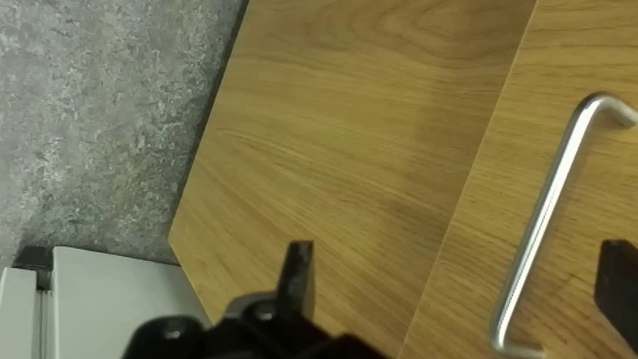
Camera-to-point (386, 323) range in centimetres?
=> 31.3
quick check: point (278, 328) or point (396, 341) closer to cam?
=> point (278, 328)
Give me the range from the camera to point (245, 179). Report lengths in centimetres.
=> 60.1
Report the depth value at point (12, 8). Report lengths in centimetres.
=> 78.2
